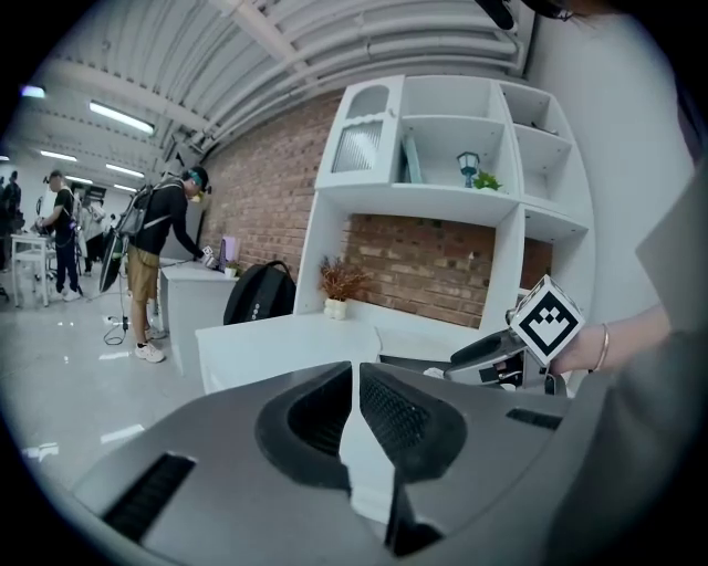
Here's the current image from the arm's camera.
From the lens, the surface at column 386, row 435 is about 7.3 cm away.
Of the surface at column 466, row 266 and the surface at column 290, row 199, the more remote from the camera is the surface at column 290, row 199.
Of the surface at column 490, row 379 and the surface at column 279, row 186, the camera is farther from the surface at column 279, row 186.
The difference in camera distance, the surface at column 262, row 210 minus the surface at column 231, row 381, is 97.9 cm.
